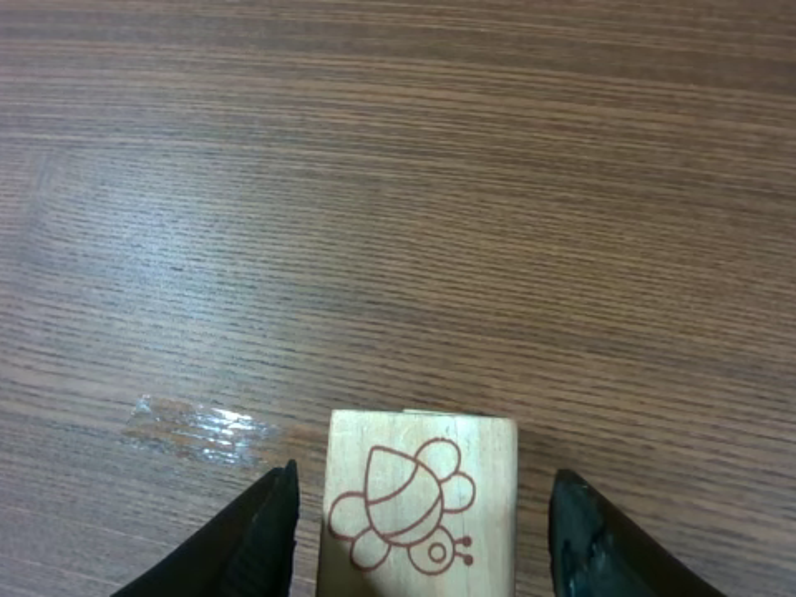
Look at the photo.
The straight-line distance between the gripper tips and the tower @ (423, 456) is 1.5 cm.
